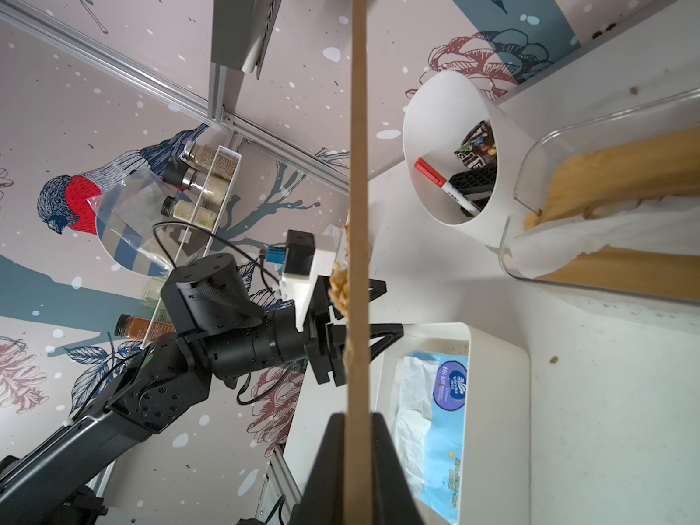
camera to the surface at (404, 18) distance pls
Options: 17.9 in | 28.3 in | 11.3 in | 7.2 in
17.9 in
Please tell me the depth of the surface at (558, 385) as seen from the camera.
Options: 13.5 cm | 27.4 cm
27.4 cm
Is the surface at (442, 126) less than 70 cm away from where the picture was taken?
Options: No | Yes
Yes
